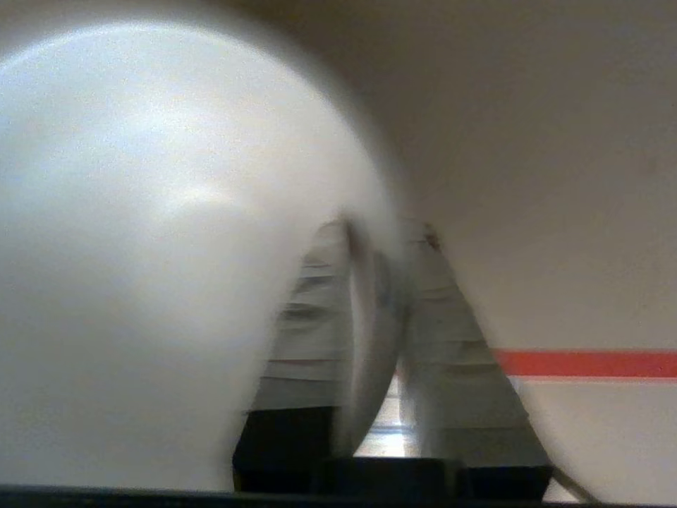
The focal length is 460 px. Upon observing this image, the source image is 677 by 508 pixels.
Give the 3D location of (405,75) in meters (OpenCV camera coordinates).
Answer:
(0.023, -0.060, 0.154)

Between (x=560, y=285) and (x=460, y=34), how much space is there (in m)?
0.09

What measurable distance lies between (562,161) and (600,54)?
3.9cm

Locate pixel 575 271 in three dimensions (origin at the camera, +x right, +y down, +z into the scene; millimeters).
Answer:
(76, 6, 146)

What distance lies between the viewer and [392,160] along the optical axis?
15.4 centimetres

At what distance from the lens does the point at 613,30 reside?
0.15m

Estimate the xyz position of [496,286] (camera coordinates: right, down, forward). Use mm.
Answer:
(51, 10, 146)

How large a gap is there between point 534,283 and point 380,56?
0.299 ft

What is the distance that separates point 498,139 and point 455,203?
26mm

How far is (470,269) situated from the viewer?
14.8 centimetres

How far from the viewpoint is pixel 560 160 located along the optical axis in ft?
0.49

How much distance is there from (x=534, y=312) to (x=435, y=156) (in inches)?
2.38

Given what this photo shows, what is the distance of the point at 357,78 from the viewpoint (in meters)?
0.15

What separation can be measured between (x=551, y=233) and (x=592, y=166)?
2.7 centimetres

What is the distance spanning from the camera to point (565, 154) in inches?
5.90

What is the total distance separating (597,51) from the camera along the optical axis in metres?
0.15

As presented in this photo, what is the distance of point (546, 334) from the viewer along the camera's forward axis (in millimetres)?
155

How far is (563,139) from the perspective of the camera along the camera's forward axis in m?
0.15
